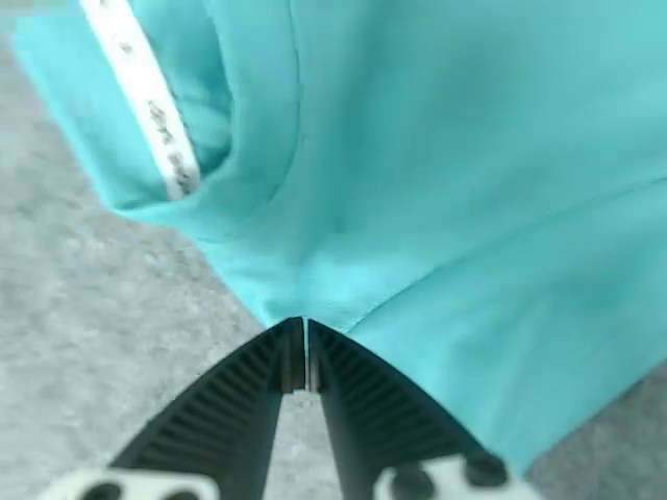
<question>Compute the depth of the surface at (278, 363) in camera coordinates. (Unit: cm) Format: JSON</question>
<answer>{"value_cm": 11.5}</answer>
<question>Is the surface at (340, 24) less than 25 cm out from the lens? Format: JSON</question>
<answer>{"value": true}</answer>
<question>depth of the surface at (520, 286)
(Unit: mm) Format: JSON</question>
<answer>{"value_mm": 146}</answer>
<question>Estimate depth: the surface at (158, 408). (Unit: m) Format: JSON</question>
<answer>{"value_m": 0.165}</answer>
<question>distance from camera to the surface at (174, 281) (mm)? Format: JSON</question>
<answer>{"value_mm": 152}</answer>
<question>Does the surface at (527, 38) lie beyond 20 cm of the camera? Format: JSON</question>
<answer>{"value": false}</answer>
